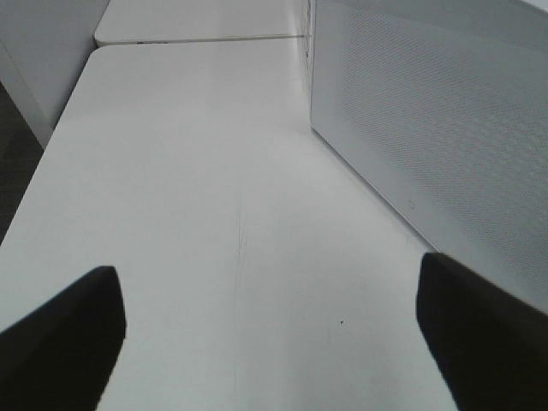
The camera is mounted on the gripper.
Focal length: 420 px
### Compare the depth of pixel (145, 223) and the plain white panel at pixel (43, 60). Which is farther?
The plain white panel at pixel (43, 60).

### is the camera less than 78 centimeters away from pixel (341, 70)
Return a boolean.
True

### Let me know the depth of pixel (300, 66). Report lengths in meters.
0.645 meters.

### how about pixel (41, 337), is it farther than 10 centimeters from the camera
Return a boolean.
False

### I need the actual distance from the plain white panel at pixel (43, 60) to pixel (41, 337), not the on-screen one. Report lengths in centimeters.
57.6 centimeters.

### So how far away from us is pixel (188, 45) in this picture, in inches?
27.4 inches.

